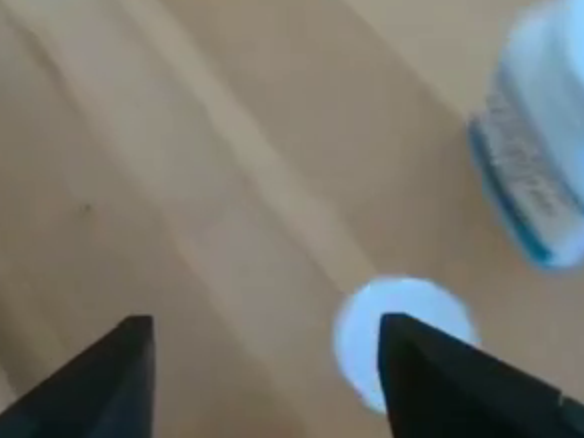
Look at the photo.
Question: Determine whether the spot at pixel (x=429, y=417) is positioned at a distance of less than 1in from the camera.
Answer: no

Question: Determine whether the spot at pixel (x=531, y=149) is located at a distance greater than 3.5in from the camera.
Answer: yes

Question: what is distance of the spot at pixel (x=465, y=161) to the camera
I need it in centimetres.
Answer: 20.3

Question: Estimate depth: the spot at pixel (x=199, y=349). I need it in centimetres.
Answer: 19.7

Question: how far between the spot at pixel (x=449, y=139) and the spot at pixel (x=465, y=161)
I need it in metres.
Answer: 0.008

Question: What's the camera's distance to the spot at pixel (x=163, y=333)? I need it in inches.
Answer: 7.9

